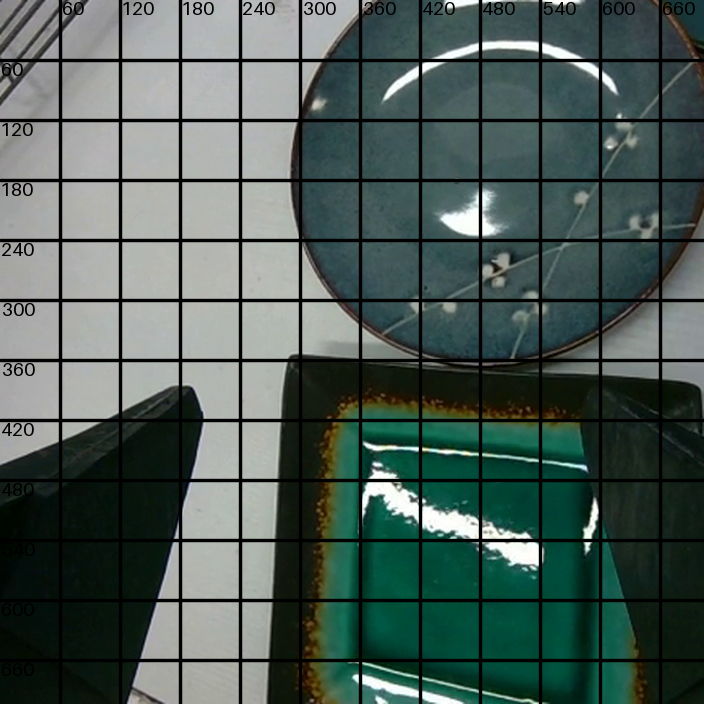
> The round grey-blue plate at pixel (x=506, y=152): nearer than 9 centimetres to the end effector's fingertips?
No.
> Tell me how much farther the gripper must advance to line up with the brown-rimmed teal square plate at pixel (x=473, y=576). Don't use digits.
Three centimetres.
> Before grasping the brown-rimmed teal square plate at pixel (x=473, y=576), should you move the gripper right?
Yes.
